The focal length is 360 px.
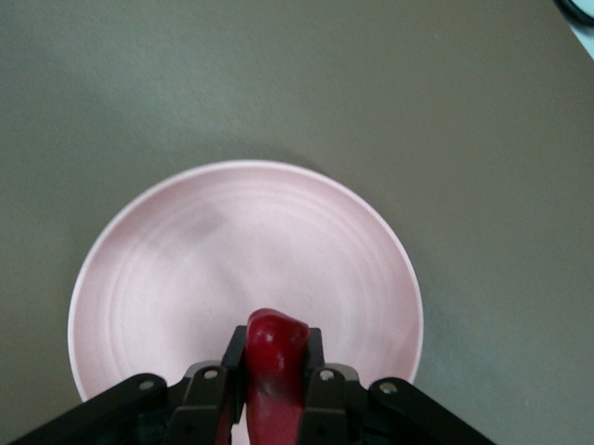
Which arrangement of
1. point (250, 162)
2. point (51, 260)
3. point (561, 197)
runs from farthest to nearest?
point (561, 197)
point (51, 260)
point (250, 162)

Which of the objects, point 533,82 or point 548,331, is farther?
point 548,331

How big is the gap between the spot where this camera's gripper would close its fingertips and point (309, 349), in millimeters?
32

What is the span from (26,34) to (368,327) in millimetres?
260

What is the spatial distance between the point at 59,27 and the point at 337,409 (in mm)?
237

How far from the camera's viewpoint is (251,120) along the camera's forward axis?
214 millimetres

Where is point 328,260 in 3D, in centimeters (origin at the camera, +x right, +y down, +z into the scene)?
(1.7, 2.1, 22.2)

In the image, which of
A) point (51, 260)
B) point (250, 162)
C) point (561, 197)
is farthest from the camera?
point (561, 197)

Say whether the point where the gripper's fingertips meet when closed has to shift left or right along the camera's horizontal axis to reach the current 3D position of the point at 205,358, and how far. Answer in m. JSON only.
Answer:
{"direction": "left", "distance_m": 0.048}

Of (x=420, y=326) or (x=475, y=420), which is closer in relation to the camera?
(x=420, y=326)

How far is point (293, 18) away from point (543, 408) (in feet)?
1.042

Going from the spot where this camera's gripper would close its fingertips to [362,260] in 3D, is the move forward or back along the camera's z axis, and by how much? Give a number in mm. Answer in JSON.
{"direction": "forward", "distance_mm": 56}

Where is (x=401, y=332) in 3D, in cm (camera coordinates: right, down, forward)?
(6.3, 6.5, 22.1)

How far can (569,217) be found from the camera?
24.4cm

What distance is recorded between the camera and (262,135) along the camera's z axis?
0.215 metres

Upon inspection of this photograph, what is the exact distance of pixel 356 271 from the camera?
0.731ft

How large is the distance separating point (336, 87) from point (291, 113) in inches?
1.24

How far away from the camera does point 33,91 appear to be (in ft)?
0.656

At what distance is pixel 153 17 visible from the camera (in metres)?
0.202

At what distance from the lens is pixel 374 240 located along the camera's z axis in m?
0.212

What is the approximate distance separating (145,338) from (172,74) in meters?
0.157

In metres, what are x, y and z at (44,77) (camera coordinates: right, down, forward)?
(-0.143, -0.084, 0.200)

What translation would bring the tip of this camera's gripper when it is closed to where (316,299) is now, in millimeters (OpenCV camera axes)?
(20, -16, 61)

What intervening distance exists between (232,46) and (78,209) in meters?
0.131

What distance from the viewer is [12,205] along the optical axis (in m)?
0.206

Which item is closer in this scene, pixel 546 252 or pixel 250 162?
pixel 250 162

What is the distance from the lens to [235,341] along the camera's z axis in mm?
146
